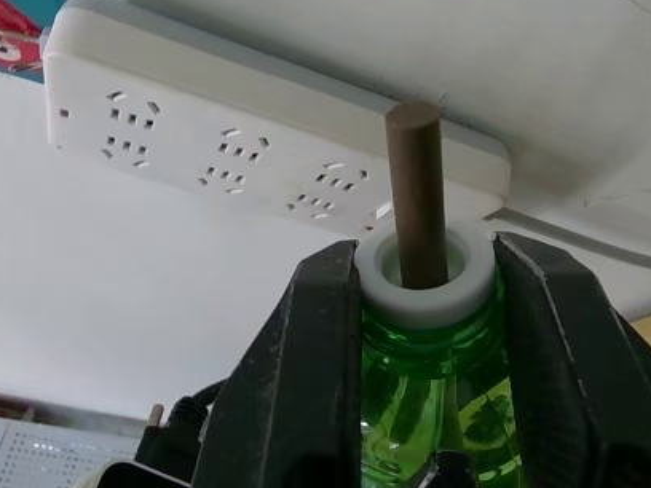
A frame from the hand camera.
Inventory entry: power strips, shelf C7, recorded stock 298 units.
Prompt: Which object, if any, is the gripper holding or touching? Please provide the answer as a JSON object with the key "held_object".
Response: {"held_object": "green bottle with a white collar and a brown rod"}

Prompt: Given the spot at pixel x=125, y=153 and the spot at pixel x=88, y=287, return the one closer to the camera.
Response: the spot at pixel x=125, y=153

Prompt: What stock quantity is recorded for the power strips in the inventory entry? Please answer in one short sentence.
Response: The recorded stock is 298 units.

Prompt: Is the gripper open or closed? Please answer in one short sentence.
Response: The gripper is closed around an object.

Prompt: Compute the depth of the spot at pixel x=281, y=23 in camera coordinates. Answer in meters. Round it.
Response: 0.23 m

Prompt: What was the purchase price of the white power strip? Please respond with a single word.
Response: Unknown

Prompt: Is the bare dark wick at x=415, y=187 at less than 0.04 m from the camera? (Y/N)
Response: N

